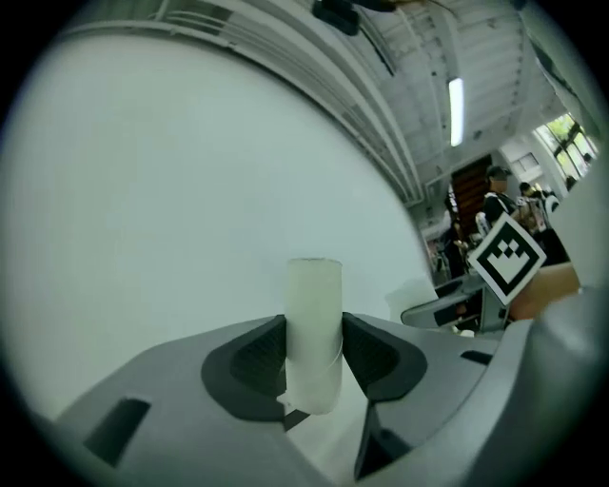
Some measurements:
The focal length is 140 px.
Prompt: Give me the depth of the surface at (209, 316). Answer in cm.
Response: 15.3

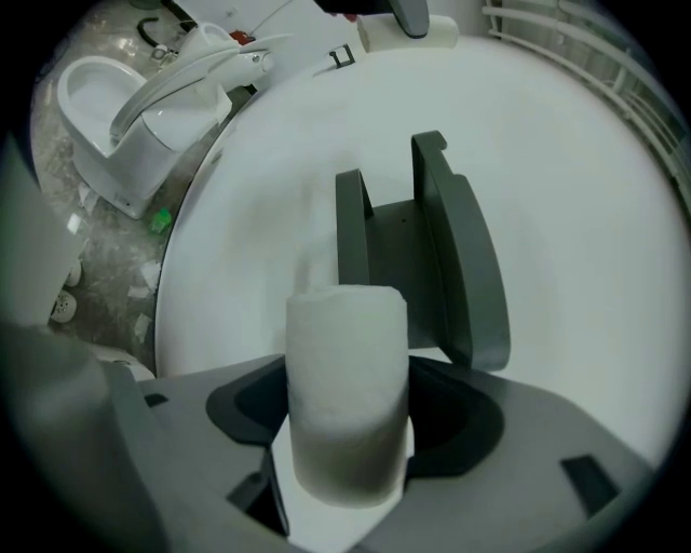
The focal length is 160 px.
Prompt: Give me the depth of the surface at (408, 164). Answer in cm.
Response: 20.4

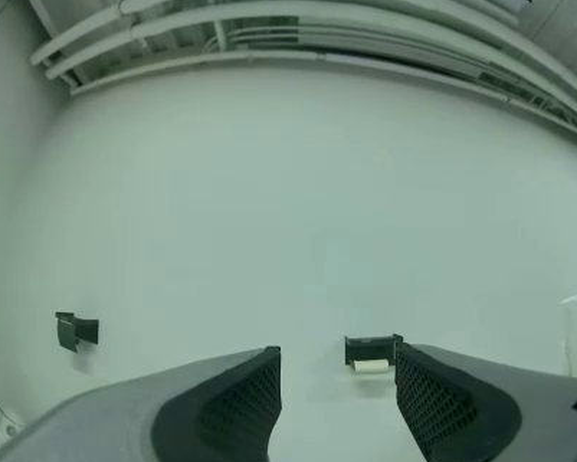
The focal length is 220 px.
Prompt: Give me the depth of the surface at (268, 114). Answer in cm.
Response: 102.6

